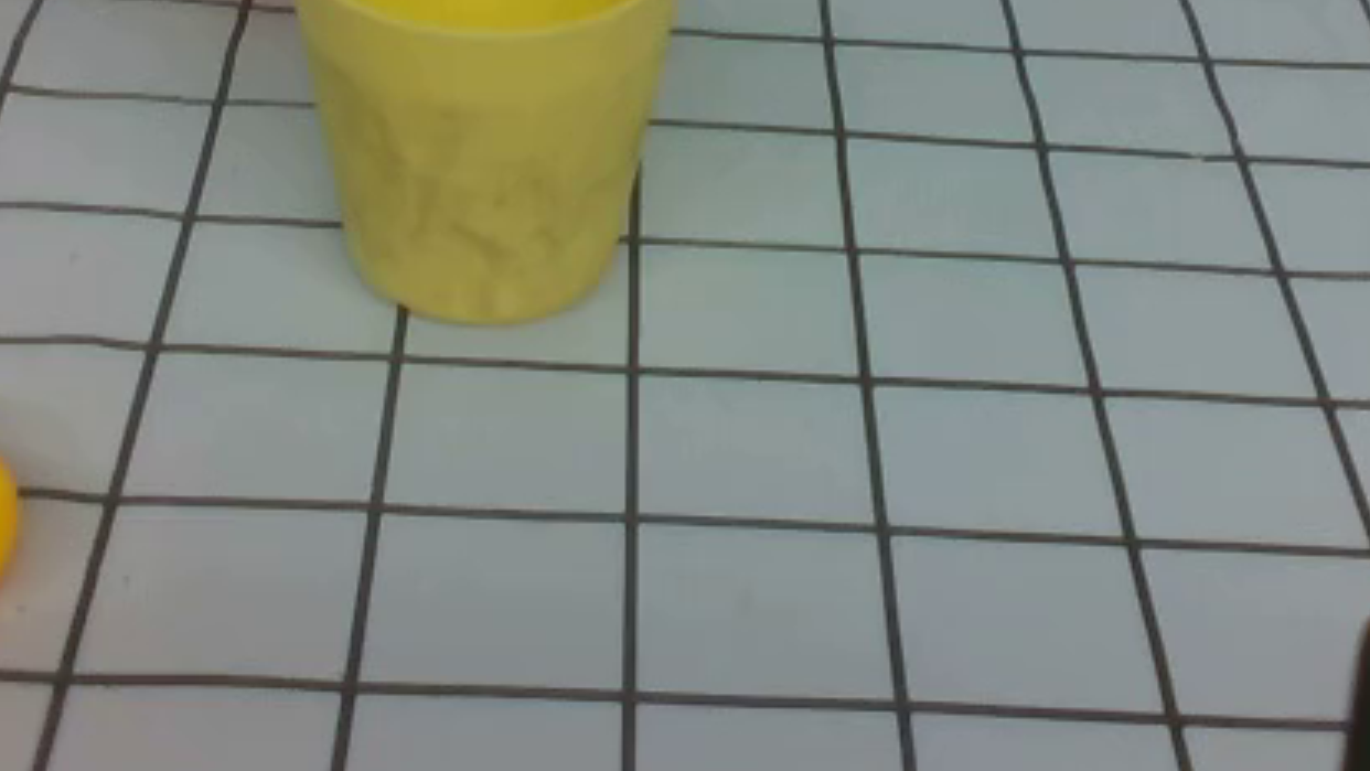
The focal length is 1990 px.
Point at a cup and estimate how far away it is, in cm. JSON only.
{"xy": [488, 61], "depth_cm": 35.1}
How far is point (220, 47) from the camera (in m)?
0.47
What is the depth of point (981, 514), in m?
0.38
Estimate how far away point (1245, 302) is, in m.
0.43
